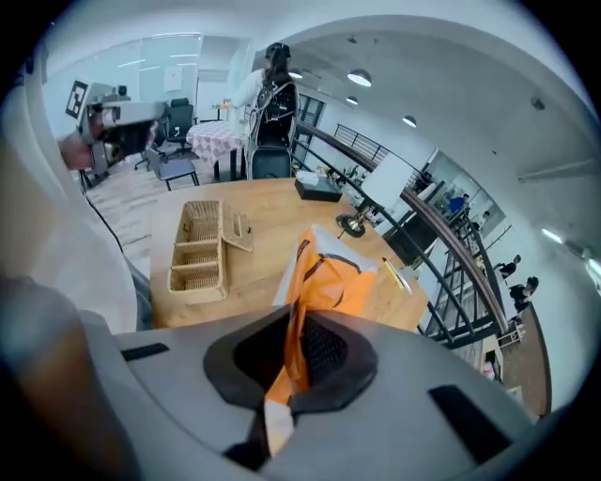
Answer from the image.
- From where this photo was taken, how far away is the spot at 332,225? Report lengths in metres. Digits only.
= 0.67
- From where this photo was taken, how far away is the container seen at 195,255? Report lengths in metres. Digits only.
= 0.36
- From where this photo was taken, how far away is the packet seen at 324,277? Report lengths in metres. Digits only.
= 0.10
